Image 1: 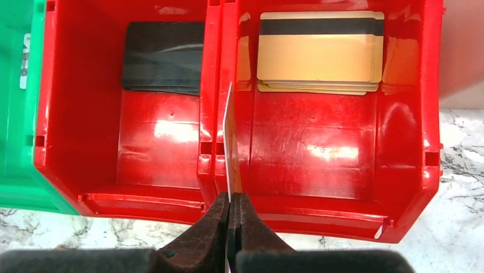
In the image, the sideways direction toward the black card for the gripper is left.
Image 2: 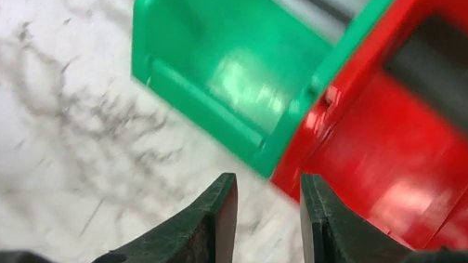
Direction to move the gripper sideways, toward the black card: right.
